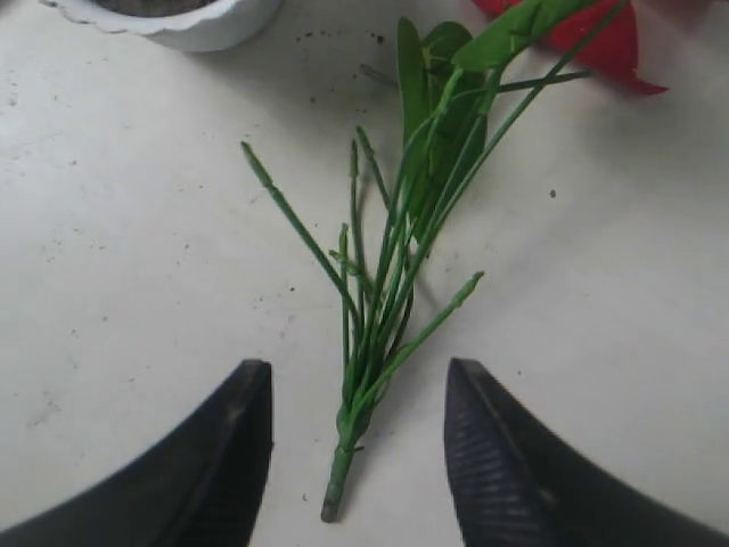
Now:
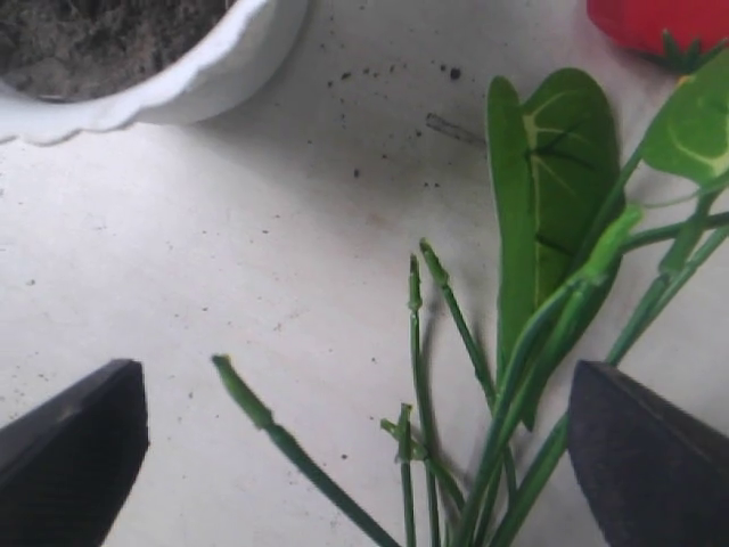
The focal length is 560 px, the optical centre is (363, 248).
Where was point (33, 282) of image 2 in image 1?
[74, 163]
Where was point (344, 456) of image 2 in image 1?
[292, 289]
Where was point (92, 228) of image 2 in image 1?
[121, 126]
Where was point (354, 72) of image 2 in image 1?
[315, 32]
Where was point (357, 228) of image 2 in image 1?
[310, 136]
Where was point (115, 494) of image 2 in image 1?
on the gripper
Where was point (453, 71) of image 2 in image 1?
[379, 37]
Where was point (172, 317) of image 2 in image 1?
[177, 192]
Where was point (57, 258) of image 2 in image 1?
[93, 146]
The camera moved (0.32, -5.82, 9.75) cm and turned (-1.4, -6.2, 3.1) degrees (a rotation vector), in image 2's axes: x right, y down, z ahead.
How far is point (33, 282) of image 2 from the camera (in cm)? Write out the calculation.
Match in image 1: (74, 163)
Lens distortion: small
Corrected for the turn = (74, 163) rotated by (1.4, 6.2, -3.1) degrees = (142, 167)
Shift in y = 167 - 282 = -115 px
Pixels from centre = 167 - 248 = -81 px
Depth = (focal length * move down - pixels from centre * move ahead) / shift = (560 * (-5.82) - (-81) * 9.75) / (-115) = (-3259.2 - (-789.75)) / (-115) = -2469.45 / (-115) = 21.5 cm
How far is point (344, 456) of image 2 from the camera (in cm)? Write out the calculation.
Match in image 1: (292, 289)
Lens distortion: small
Corrected for the turn = (292, 289) rotated by (1.4, 6.2, -3.1) degrees = (355, 277)
Shift in y = 277 - 456 = -179 px
Pixels from centre = 277 - 248 = 29 px
Depth = (focal length * move down - pixels from centre * move ahead) / shift = (560 * (-5.82) - 29 * 9.75) / (-179) = (-3259.2 - 282.75) / (-179) = -3541.95 / (-179) = 19.8 cm
